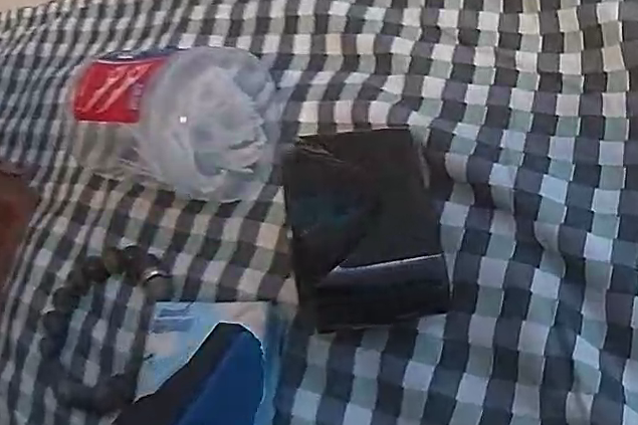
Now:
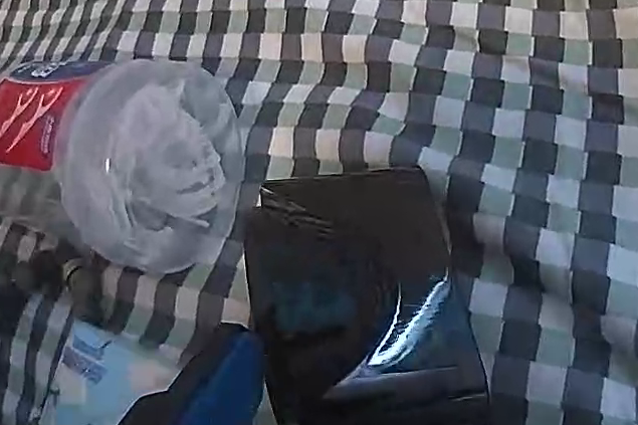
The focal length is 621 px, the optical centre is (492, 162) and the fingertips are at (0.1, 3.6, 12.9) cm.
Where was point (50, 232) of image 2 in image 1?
[125, 179]
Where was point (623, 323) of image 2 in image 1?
[550, 227]
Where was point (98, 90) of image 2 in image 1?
[175, 67]
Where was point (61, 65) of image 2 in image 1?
[140, 53]
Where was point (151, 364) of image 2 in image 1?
[202, 275]
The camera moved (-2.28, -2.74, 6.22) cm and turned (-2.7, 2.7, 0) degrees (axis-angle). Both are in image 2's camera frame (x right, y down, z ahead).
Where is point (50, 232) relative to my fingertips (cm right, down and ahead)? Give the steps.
Match in image 1: (125, 179)
Lens distortion: too large to triangulate
Estimated depth ≈ 16.3 cm
Right of the camera ≈ -14.3 cm
Down from the camera ≈ 2.3 cm
From the fingertips = (right, down, depth) - fingertips = (-14.3, 2.3, 16.3) - (0.1, 3.6, 12.9) = (-14.4, -1.3, 3.4) cm
Between the fingers? no
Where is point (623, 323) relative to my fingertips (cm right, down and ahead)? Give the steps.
Match in image 1: (550, 227)
Lens distortion: small
Corrected for the turn = (550, 227) rotated by (2.7, -2.7, 0) degrees = (520, 197)
Shift in y = 197 - 323 = -126 px
Pixels from centre = 197 - 162 = 35 px
Depth = (focal length × move down - pixels from centre × move ahead) / shift = (621 × (-2.74) - 35 × 6.22) / (-126) = (-1701.54 - 217.7) / (-126) = -1919.24 / (-126) = 15.2 cm
Right of the camera ≈ 3.3 cm
Down from the camera ≈ 4.1 cm
From the fingertips = (right, down, depth) - fingertips = (3.3, 4.1, 15.2) - (0.1, 3.6, 12.9) = (3.2, 0.5, 2.3) cm
Between the fingers? no
